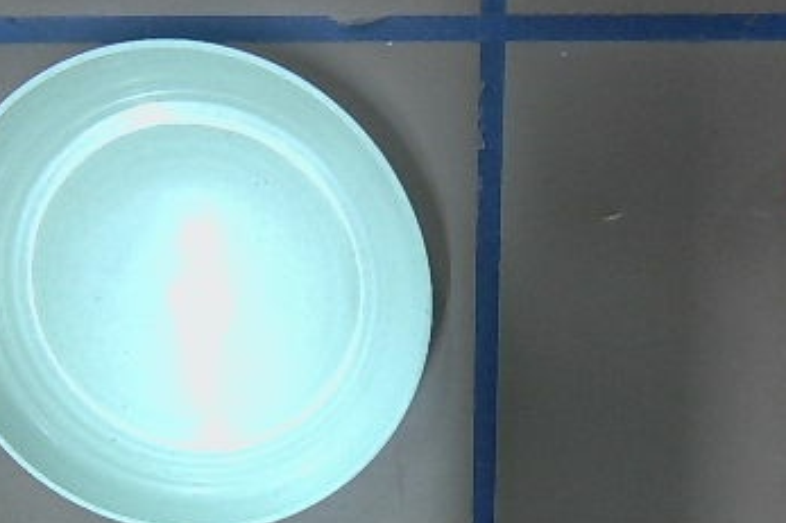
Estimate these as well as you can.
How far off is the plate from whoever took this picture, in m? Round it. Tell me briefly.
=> About 0.44 m from the camera.
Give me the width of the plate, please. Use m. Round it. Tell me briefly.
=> Around 0.20 m, I'd say.
